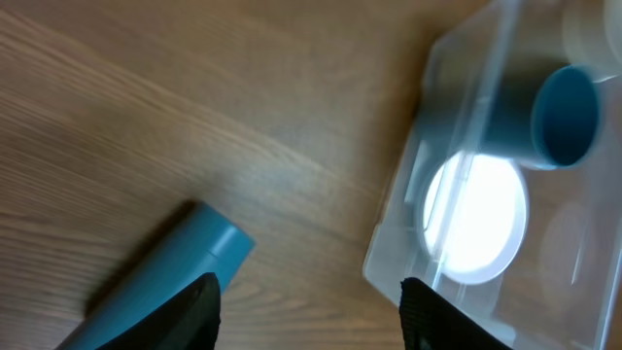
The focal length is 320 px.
[request] Exercise: find the lateral displacement from the fingertips to the separate blue cup at (560, 97). Give it in centimetres. No need to be exact.
[reply] 25 to the right
[request] With 20 centimeters more along my pointing direction, would I still be short of the separate blue cup at (560, 97)? True or false?
[reply] True.
